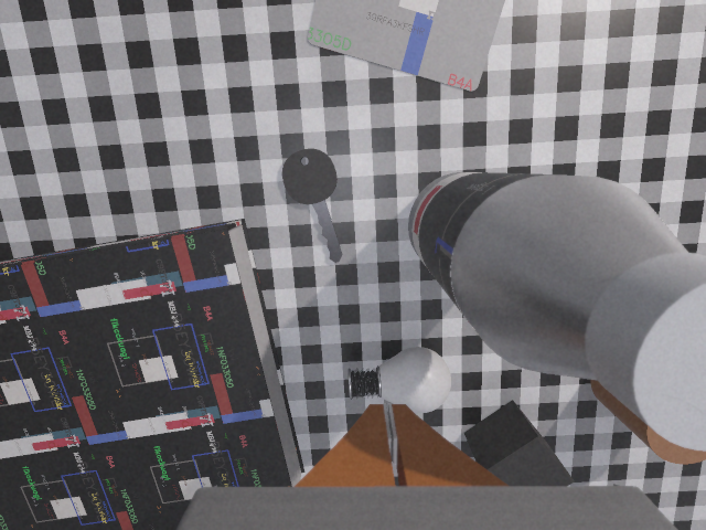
Query: Q: lateral offset of the book @ <137, 381> from the end effector's fingertips.
Result: 0.119 meters left or so.
Query: Checking alignment with the bottle @ <562, 279>: does the arm go left or right?
Result: Right, I think.
Query: How far forward of the tool tip is the key @ <313, 189>, along the tool axis?
Result: Roughly 0.090 meters ahead of the tips.
Query: Is my end effector aligned on the key @ <313, 189> inside 0.038 meters?
Result: no
